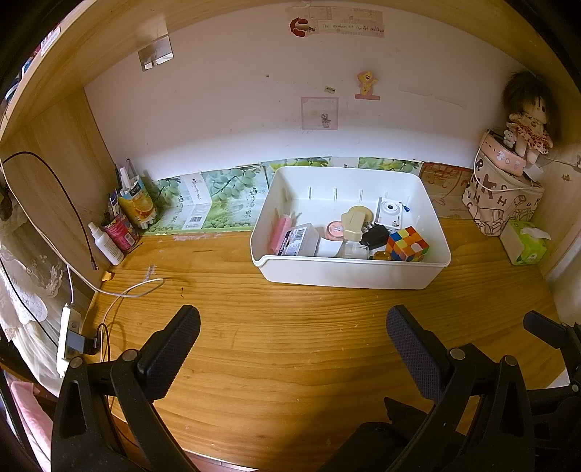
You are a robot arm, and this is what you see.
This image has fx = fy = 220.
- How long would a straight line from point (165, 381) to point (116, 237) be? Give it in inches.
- The vector from point (165, 381) to point (116, 237) has a length of 21.2 inches.
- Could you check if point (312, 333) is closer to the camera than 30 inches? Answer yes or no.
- yes
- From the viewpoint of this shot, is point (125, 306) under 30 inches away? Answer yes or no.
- yes
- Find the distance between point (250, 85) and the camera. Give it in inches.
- Point (250, 85) has a depth from the camera of 13.3 inches.
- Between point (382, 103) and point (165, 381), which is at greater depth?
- Given point (382, 103) and point (165, 381), the farther one from the lens is point (382, 103).
